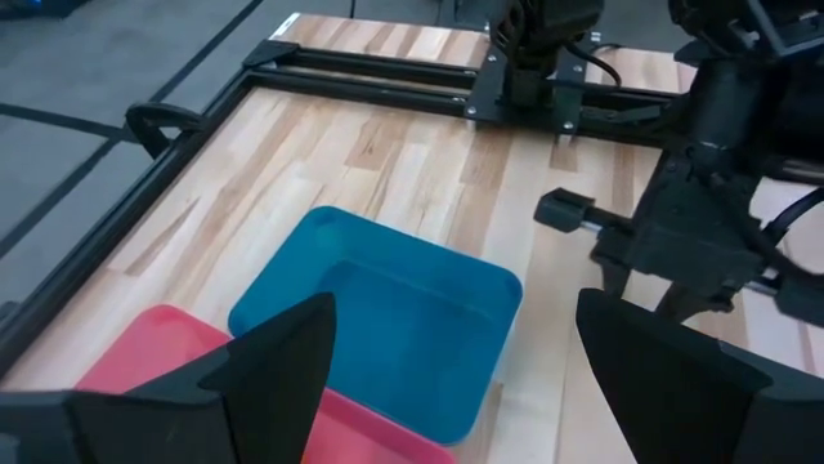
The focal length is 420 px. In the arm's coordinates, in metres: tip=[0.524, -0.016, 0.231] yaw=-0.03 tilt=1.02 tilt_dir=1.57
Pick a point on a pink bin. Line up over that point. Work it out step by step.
Pink bin: pixel (355, 437)
Spot straight below the gripper: below the image
Error right in the image: about -0.066 m
Error up in the image: about 0.021 m
Image right, in the arm's axes = (cos(yaw), sin(yaw)) = (cos(-0.03), sin(-0.03)) = (1.000, -0.030)
Image up, in the arm's axes = (-sin(yaw), cos(yaw)) = (0.030, 1.000)
Move = error right * image right + error up * image up = -0.066 * (1.000, -0.030) + 0.021 * (0.030, 1.000) = (-0.065, 0.023) m
Target = tip + move = (0.524, -0.016) + (-0.065, 0.023) = (0.459, 0.007) m
Distance to move = sqrt((-0.065)^2 + 0.023^2) = 0.069 m
Lined up before the move (within 0.02 m)? 0.069 >= 0.02, so no
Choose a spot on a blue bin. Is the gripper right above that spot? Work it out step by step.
Blue bin: pixel (428, 300)
Spot straight below the gripper: below the image
Error right in the image: about -0.010 m
Error up in the image: about 0.131 m
Image right, in the arm's axes = (cos(yaw), sin(yaw)) = (cos(-0.03), sin(-0.03)) = (1.000, -0.030)
Image up, in the arm's axes = (-sin(yaw), cos(yaw)) = (0.030, 1.000)
Move = error right * image right + error up * image up = -0.010 * (1.000, -0.030) + 0.131 * (0.030, 1.000) = (-0.006, 0.131) m
Target = tip + move = (0.524, -0.016) + (-0.006, 0.131) = (0.518, 0.115) m
Distance to move = sqrt((-0.006)^2 + 0.131^2) = 0.131 m
Lined up (within 0.02 m)? 0.131 >= 0.02, so no
